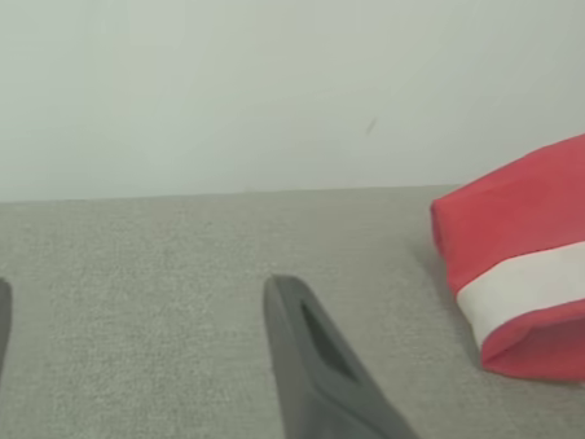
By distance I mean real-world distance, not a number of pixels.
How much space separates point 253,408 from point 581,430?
5.05 inches

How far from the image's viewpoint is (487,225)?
1.149 feet

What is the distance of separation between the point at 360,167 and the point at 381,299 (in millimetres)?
362

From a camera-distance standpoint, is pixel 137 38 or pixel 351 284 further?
pixel 137 38

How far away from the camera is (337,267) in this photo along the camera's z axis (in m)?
0.367

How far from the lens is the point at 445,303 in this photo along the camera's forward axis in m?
0.343

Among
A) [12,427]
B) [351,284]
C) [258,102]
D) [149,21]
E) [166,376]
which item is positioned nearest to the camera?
[12,427]

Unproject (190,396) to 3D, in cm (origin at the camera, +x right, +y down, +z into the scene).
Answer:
(-4.1, 7.4, 25.6)

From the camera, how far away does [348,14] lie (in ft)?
2.047

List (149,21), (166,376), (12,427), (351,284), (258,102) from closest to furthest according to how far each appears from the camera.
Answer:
(12,427) → (166,376) → (351,284) → (149,21) → (258,102)

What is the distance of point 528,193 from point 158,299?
0.648ft

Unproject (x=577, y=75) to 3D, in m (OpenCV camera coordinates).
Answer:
(0.276, -0.140, 0.715)

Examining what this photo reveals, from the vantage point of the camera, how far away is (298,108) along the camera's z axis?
64.5 centimetres

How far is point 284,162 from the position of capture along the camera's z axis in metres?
0.663

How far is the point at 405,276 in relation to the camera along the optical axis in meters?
0.362

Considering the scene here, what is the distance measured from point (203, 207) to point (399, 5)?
0.312 m

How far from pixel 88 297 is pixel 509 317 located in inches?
7.75

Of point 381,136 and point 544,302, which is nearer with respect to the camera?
point 544,302

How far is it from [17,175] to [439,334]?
44.2cm

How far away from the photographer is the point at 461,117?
2.291 feet

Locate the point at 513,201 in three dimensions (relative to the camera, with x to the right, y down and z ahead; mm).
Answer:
(110, -8, 358)

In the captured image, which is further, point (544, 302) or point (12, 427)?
point (544, 302)

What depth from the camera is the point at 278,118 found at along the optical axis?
0.643 m
